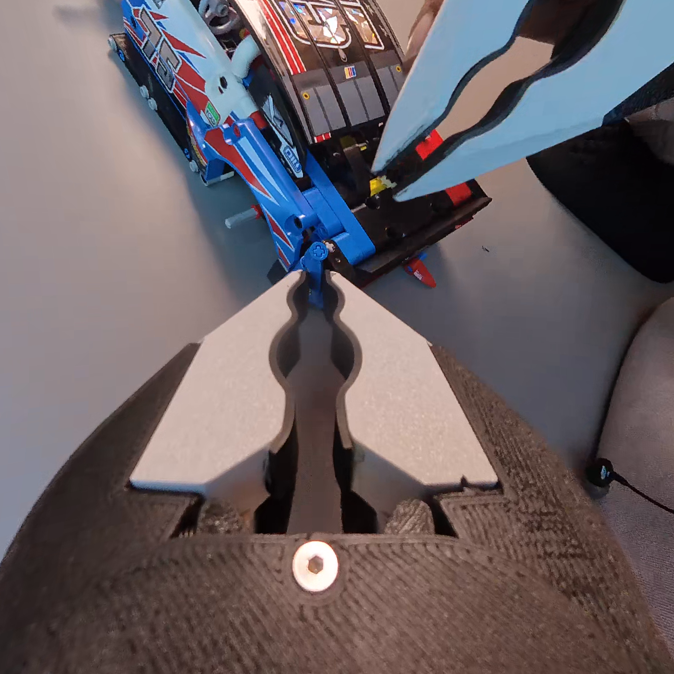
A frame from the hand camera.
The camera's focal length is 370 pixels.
Measured in 3D, the distance from point (12, 425) to point (124, 354) is 4.4 centimeters.
The range from the camera to point (163, 318) is 16.6 centimeters.
Point (327, 637) lies at roughly 4.7 centimeters from the camera.
Looking through the camera, point (603, 298) is about 29.3 centimeters away.
Measured in 3D, the distance from point (603, 298) to point (113, 87) is 35.1 centimeters.
The camera is separated from point (506, 555) by 5.9 centimeters.
The distance from the camera to point (12, 425) is 13.6 centimeters.
From the lens, point (113, 87) is about 17.9 centimeters away.
